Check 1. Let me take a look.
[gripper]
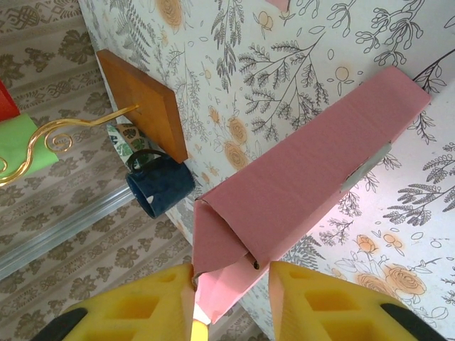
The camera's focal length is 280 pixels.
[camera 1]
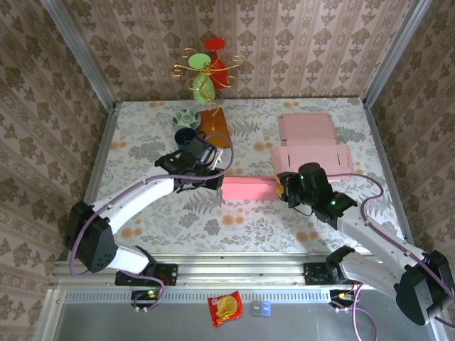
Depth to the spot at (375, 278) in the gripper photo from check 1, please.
248 mm.

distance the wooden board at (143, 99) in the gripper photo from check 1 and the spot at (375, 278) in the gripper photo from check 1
367 mm.

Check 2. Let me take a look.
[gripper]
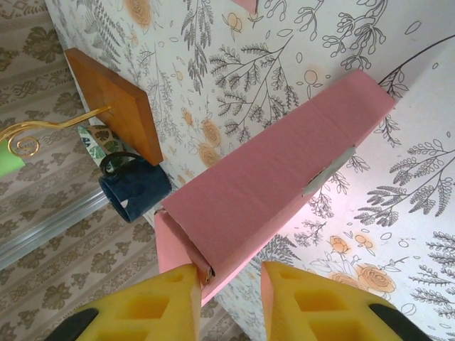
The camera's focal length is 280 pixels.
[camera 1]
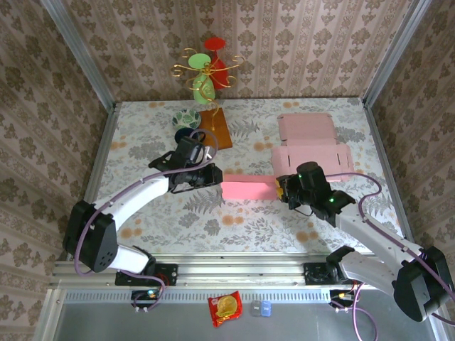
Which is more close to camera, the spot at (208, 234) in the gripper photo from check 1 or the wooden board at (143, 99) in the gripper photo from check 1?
The spot at (208, 234) in the gripper photo from check 1.

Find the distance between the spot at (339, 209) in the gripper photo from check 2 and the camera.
215 mm.

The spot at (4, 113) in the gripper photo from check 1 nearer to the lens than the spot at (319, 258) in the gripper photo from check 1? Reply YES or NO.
NO.

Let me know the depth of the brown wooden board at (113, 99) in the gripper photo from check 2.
397 mm.

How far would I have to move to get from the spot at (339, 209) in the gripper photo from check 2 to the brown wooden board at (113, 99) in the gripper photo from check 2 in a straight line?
338 mm.

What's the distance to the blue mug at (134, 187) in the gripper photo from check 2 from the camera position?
425 mm.

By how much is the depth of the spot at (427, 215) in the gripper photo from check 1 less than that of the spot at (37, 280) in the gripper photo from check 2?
562 mm.

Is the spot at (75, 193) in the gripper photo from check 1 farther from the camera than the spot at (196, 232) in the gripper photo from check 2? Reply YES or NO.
YES.

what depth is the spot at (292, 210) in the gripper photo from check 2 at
106 mm.

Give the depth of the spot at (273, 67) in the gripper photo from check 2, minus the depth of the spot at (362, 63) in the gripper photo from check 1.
29 mm.

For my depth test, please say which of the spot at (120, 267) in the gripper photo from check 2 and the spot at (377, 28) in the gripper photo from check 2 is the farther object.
The spot at (120, 267) in the gripper photo from check 2.

